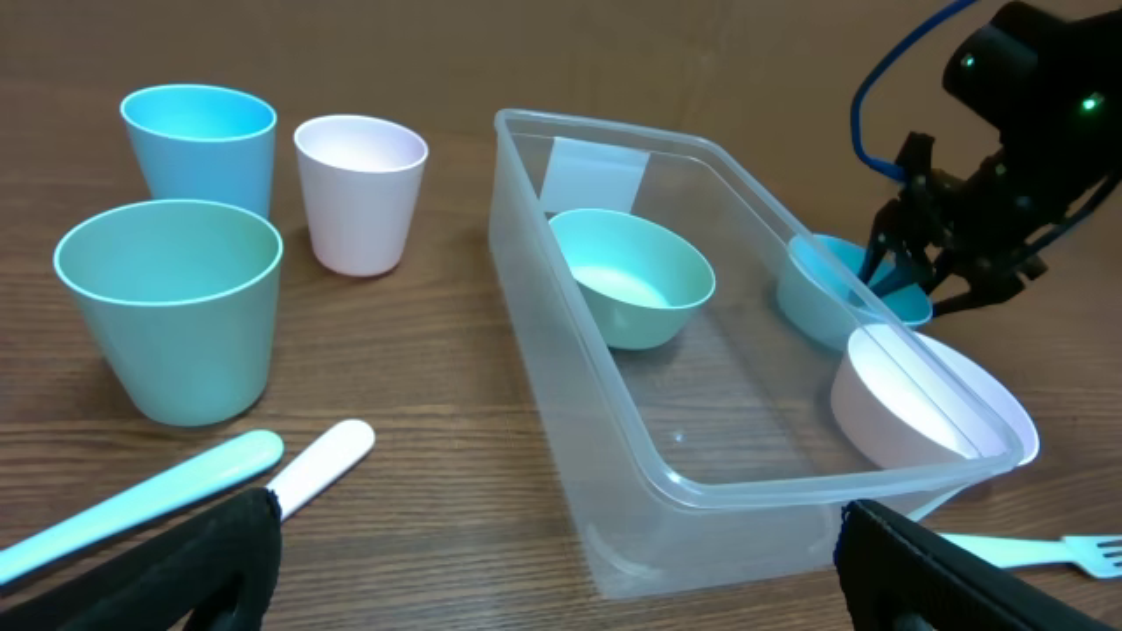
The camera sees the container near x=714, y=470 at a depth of 12.7 inches.
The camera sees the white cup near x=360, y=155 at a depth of 14.6 inches.
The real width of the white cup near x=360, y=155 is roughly 2.5 inches.
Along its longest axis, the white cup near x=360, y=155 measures 4.0 inches.
